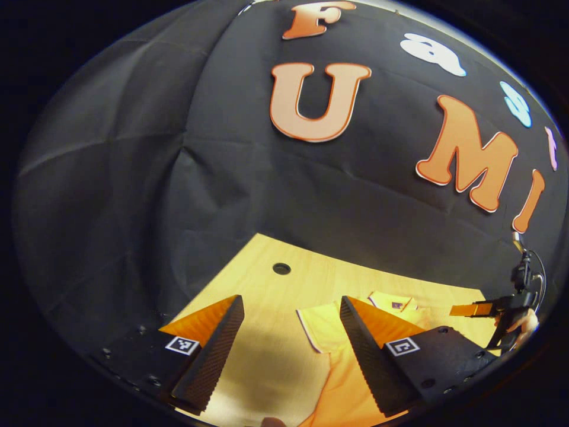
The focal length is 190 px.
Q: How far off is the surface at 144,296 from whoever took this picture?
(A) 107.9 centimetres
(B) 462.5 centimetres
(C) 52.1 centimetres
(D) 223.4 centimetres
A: (C) 52.1 centimetres
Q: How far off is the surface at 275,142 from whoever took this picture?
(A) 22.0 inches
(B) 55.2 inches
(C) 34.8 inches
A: (A) 22.0 inches
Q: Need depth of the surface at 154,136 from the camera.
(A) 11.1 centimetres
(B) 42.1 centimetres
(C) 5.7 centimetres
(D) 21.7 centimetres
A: (B) 42.1 centimetres
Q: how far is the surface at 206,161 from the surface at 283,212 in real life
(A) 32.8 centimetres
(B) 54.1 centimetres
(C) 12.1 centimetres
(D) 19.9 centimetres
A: (A) 32.8 centimetres
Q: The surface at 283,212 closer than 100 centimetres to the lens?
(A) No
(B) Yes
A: (B) Yes
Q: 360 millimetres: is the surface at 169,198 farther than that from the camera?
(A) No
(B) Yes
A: (B) Yes
